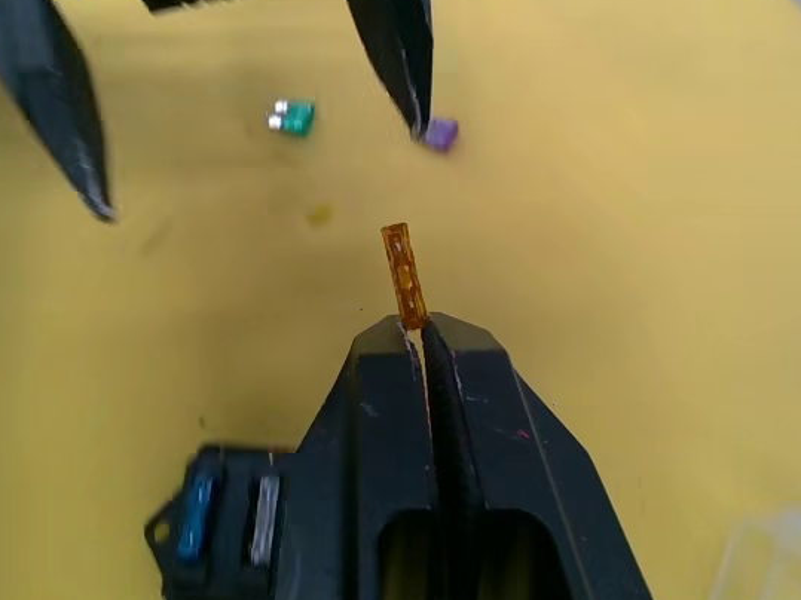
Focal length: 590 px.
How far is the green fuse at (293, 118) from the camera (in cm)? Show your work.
True size ≈ 2.0 cm
Opposite edges: (268, 118), (314, 118)
Size in the image = 314 - 268 = 46 px
Distance = focal length · true size / size in the image = 590 · 2.0 / 46 = 25.7 cm
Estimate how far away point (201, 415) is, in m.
0.185
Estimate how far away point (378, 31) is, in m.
0.148
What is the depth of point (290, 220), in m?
0.231
